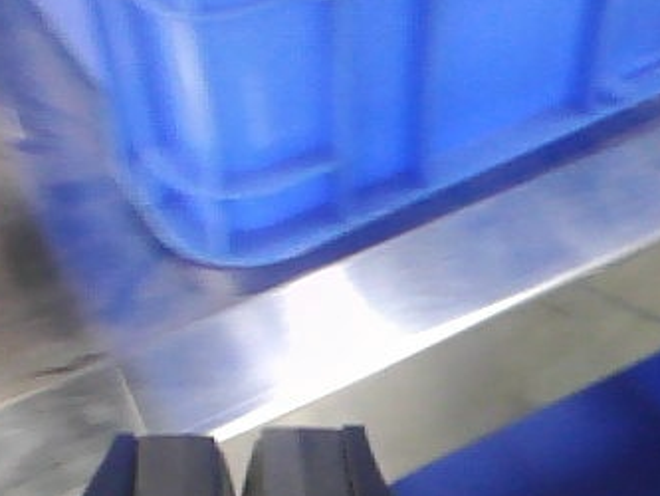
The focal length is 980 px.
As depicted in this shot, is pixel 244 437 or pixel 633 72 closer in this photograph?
pixel 244 437

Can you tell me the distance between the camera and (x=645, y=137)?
307mm

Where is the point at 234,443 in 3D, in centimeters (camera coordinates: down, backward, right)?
(4.7, -23.2, -2.3)

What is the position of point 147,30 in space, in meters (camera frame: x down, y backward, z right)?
(-0.057, -0.255, -0.048)

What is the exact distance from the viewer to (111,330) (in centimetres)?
27.8

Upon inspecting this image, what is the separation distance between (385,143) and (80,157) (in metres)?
0.114

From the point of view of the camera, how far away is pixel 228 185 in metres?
0.265

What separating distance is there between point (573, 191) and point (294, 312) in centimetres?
9.1

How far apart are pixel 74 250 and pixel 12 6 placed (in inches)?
6.35

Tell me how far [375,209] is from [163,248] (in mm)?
67

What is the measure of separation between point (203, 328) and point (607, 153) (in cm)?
13.3

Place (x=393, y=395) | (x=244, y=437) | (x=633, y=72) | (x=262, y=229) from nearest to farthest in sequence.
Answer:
1. (x=244, y=437)
2. (x=393, y=395)
3. (x=262, y=229)
4. (x=633, y=72)

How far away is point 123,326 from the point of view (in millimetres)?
279

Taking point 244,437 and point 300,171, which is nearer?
point 244,437

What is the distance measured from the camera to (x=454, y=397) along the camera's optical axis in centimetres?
27.1

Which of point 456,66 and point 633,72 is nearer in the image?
point 456,66

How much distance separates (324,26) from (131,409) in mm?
106

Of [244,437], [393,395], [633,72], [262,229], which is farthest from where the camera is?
[633,72]

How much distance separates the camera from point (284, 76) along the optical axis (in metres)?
0.249

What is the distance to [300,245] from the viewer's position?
28.2 centimetres

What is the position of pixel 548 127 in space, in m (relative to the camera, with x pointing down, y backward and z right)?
(-0.037, -0.315, 0.068)

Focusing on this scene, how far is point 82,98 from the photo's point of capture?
0.359m

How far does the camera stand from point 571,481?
2.528 feet
